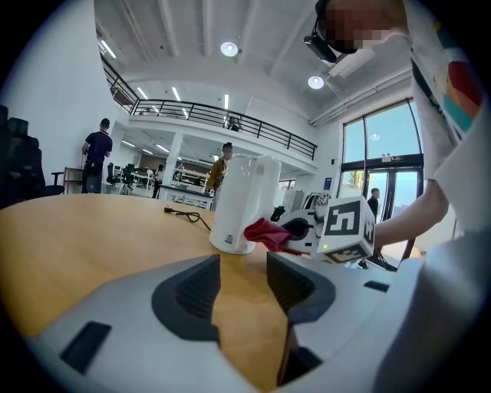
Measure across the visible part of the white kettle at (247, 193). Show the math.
Real span ≈ 25.6 cm
Edges: (234, 253), (256, 157)
Span in the image = √((256 - 234)² + (253 - 157)²) = 98 px
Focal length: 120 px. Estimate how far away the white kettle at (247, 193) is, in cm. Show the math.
Depth = focal length · real span / span in the image = 120 · 25.6 / 98 = 31.3 cm
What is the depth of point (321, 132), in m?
4.331
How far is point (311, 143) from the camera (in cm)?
450.4
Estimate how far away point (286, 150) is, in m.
4.087
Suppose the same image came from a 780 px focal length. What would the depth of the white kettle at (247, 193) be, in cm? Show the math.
Depth = focal length · real span / span in the image = 780 · 25.6 / 98 = 203.8 cm
